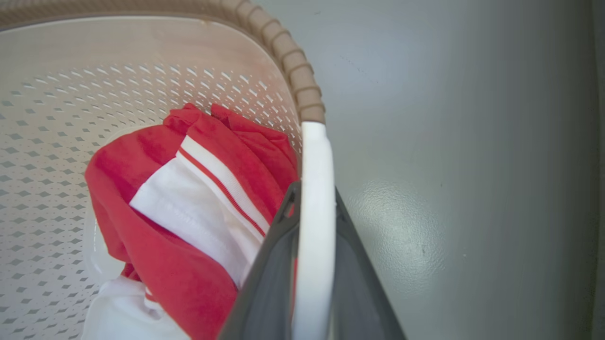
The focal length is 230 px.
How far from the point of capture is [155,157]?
0.17 metres

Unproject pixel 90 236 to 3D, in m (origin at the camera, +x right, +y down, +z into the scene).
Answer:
(-0.220, 0.071, 0.230)

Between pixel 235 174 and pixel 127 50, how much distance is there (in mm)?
101

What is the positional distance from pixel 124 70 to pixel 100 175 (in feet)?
0.25

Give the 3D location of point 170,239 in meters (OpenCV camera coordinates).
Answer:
(-0.081, 0.043, 0.138)

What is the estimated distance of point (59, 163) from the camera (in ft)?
0.69

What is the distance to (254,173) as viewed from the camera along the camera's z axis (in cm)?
15.8

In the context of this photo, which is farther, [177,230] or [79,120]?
[79,120]

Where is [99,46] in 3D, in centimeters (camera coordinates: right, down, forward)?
(-12.6, -7.5, 13.7)

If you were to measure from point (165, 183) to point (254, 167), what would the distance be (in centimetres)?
5.7

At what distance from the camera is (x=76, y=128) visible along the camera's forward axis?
208 millimetres

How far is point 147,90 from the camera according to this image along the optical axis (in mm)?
182

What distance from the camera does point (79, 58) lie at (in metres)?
0.14

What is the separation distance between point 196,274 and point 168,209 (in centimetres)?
4.3

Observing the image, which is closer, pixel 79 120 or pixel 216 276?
pixel 216 276

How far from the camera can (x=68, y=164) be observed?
217 millimetres

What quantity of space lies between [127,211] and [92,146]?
146 millimetres

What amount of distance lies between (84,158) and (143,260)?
174 millimetres

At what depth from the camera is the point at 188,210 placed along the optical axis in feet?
0.47

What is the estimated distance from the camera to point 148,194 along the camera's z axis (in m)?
0.14
